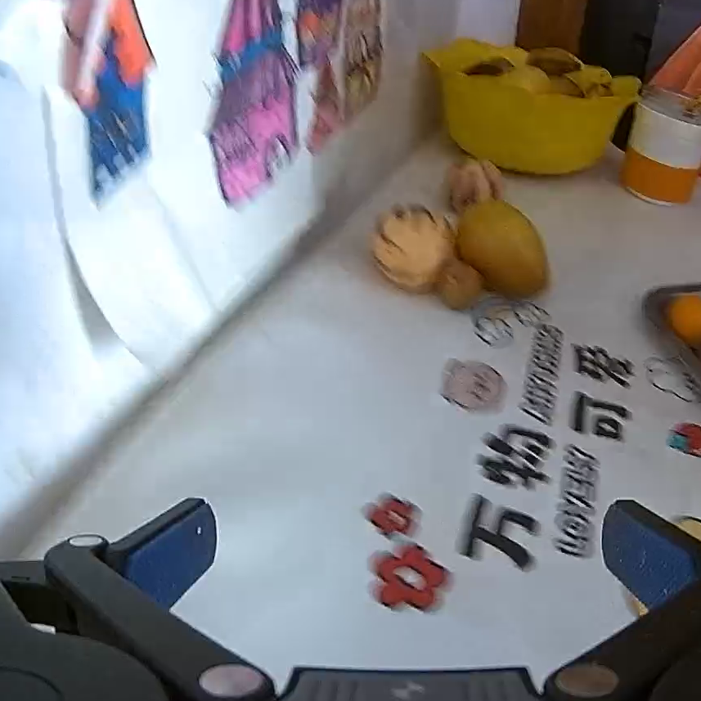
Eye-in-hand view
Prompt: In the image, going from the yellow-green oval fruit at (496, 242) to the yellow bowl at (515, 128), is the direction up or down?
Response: up

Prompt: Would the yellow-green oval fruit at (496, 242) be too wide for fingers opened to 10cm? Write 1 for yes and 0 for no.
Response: 0

